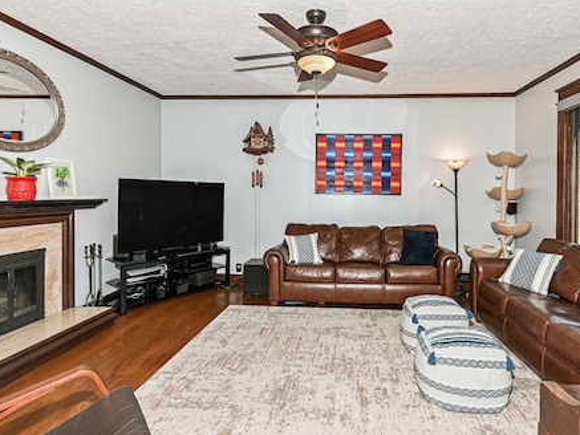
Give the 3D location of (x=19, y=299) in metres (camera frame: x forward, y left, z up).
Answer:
(3.83, 2.30, -0.69)

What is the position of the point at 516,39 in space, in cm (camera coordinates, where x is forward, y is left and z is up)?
(358, -207, 163)

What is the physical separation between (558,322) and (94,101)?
4.91 metres

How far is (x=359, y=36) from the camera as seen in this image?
105 inches

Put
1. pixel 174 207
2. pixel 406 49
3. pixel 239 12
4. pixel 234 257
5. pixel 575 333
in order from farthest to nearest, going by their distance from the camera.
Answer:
pixel 234 257, pixel 174 207, pixel 406 49, pixel 239 12, pixel 575 333

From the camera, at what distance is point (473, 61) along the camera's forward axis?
425cm

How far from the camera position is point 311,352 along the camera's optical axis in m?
3.52

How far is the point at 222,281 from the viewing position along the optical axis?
20.3 ft

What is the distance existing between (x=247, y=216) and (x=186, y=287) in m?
1.37

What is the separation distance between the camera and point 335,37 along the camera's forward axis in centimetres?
272

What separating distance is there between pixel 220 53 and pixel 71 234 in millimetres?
2333

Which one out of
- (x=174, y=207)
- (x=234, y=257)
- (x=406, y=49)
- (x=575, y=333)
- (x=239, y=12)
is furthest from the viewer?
(x=234, y=257)

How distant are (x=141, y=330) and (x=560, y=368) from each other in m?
3.54

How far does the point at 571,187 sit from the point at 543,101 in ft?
3.86

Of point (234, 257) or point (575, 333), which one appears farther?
point (234, 257)

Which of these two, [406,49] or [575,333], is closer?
[575,333]

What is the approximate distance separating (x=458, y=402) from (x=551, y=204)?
331 cm

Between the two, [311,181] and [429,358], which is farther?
[311,181]

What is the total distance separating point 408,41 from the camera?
3704 mm

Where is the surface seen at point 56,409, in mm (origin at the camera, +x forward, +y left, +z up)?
(2747, 1409, -1161)

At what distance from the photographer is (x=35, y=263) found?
3928 millimetres

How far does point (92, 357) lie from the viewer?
358 centimetres

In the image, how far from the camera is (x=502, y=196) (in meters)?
5.16
